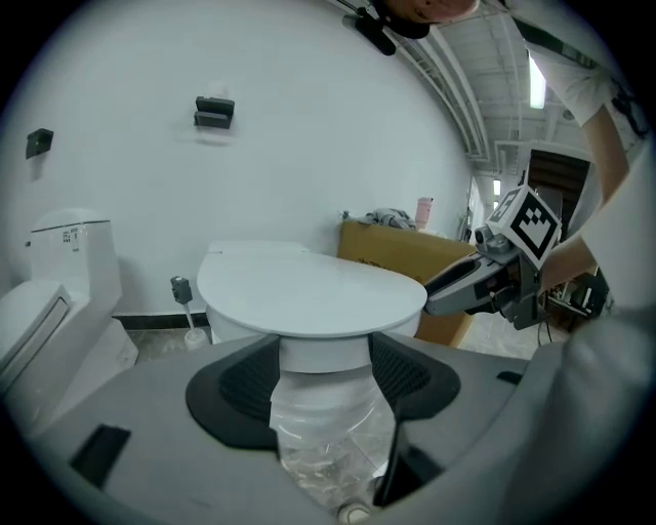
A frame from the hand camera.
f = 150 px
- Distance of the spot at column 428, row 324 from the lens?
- 21.9 in
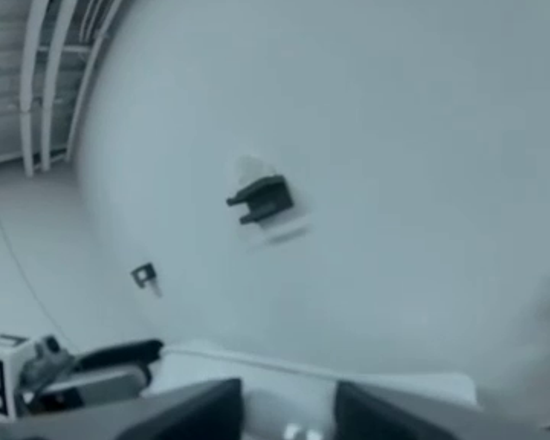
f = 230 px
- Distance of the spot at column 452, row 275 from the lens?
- 18.4 in
